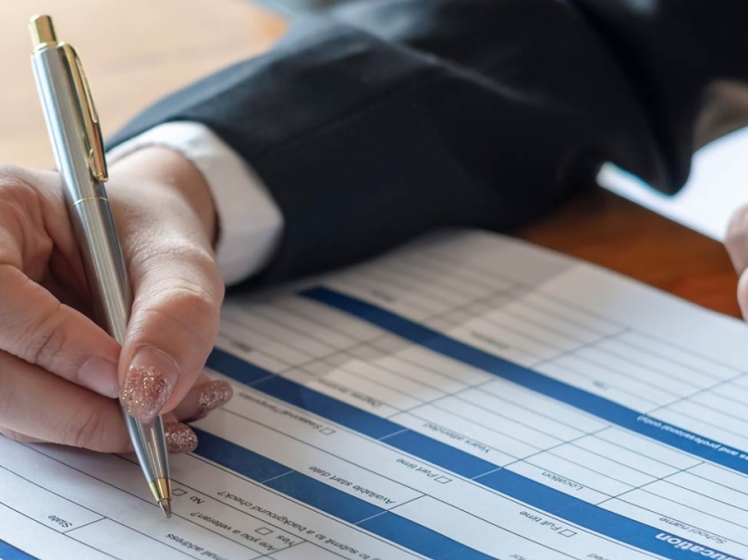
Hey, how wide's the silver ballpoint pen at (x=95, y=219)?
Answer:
I'd say 0.4 inches.
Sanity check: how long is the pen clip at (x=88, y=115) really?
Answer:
Estimated 1.5 inches.
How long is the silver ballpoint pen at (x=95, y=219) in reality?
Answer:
Maybe 5.4 inches.
